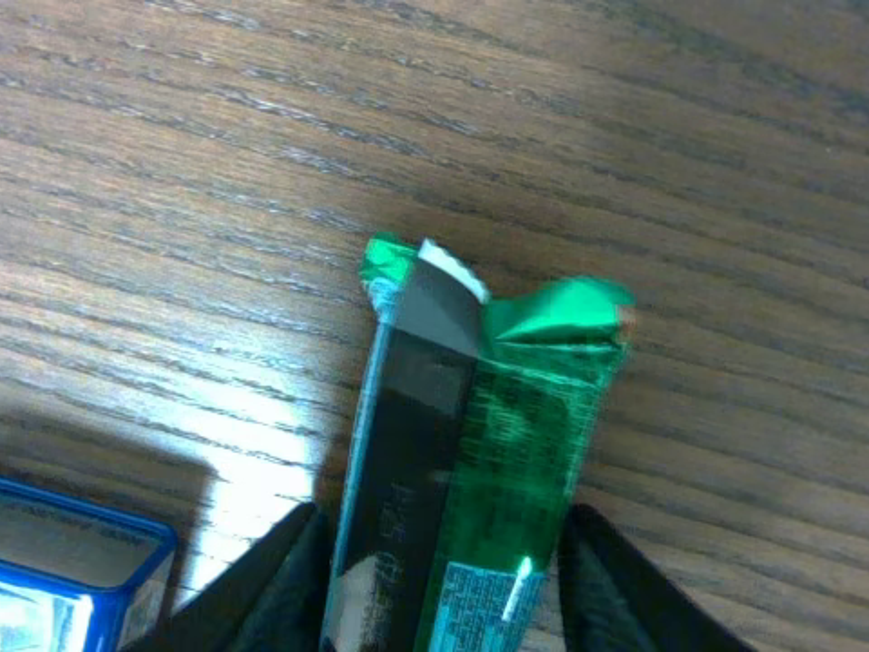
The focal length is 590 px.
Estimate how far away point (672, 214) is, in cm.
9.2
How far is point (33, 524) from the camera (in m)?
0.09
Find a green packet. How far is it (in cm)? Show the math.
Pixel: (493, 370)
Edge pixels: (352, 442), (579, 467)
Apparent size = sqrt((579 - 352)^2 + (467 - 442)^2) = 228 px
Physical size: about 2.9 cm
Depth = focal length * physical size / apparent size = 590 * 2.9 / 228 = 7.5 cm
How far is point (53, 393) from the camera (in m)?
0.10
